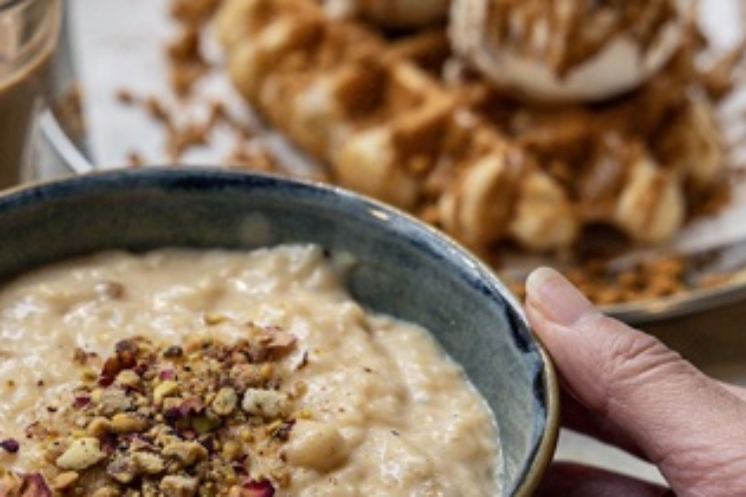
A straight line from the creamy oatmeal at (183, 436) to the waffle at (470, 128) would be 0.189 meters long.
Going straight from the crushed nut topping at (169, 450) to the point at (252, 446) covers 0.017 meters.
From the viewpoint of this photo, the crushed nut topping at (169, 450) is 0.511 meters away.
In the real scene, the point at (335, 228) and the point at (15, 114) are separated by 0.095 meters, point to point.
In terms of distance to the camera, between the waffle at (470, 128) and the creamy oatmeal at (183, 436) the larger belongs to the waffle.
